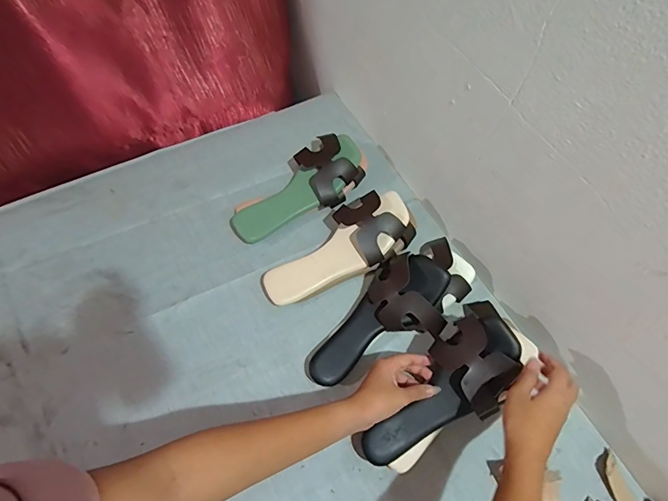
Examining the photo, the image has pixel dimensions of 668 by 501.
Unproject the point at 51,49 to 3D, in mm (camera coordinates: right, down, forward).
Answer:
(-413, -294, 617)

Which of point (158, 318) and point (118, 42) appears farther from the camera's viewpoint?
point (118, 42)

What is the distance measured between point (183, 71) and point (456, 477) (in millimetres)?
760

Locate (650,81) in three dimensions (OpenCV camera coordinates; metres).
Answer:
(0.244, -0.131, 0.315)

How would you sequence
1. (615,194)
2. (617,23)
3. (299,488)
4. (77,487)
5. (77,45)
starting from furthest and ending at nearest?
(77,45), (299,488), (615,194), (617,23), (77,487)

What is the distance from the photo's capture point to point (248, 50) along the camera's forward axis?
29.48 inches

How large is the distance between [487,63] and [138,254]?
1.766ft

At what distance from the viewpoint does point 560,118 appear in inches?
15.66

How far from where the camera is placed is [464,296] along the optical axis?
602 millimetres

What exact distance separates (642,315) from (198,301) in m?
0.541

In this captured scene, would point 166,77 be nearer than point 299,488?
No

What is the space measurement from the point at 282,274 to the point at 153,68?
1.392 feet

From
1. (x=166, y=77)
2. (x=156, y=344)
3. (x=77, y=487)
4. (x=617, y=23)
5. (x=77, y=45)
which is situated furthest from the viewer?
(x=166, y=77)

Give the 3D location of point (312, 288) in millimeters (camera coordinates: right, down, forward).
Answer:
(-32, 55, 606)

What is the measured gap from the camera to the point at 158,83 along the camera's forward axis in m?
0.722

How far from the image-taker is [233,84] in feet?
2.526

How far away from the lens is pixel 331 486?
0.511 meters

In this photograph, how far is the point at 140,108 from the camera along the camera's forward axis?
2.351ft

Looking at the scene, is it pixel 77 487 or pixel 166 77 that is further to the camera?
pixel 166 77

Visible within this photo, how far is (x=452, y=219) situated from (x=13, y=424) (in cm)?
65.0

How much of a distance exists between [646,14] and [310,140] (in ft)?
1.754

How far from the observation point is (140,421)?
529mm

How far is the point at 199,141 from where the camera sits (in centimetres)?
74.2
